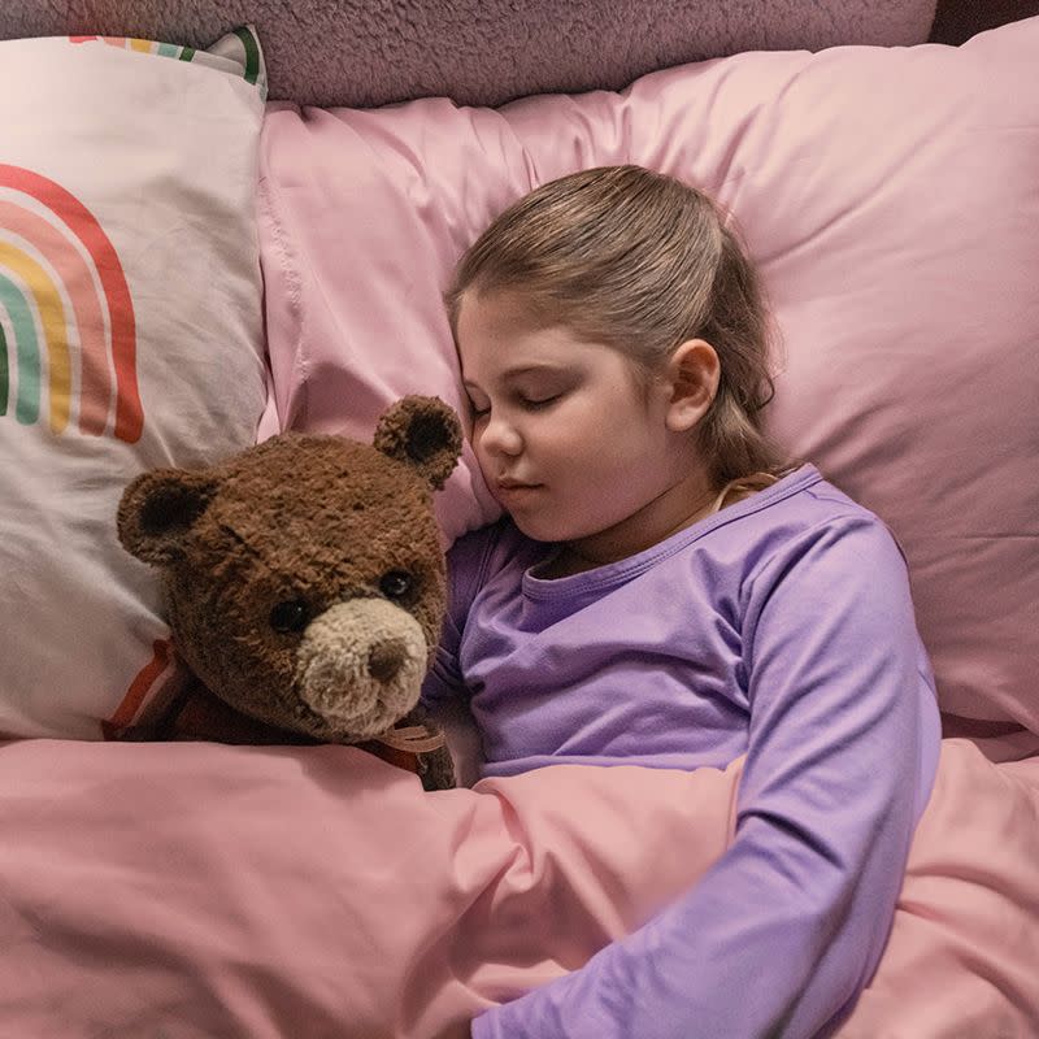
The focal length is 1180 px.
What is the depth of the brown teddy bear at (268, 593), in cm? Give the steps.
Edge pixels: (425, 395), (427, 787)
True size: about 24.6 cm
Apparent size = sqrt((427 - 425)^2 + (787 - 395)^2) = 392 px
Depth = focal length * true size / apparent size = 1180 * 24.6 / 392 = 74.1 cm
